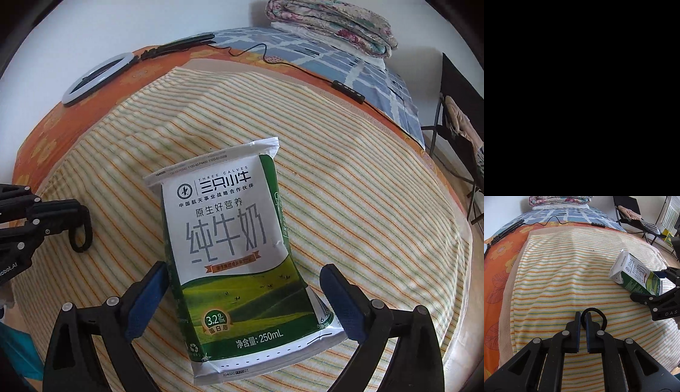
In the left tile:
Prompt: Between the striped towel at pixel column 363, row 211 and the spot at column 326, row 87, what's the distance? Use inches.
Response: 10.1 in

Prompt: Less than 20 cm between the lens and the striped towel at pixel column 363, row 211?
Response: Yep

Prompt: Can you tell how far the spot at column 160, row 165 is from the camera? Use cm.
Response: Approximately 14.7 cm.

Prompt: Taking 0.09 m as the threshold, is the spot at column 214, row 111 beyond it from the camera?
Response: Yep

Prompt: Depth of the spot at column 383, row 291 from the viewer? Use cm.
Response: Around 10.9 cm.

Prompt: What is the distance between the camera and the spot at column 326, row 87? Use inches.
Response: Somewhere near 10.2 in.

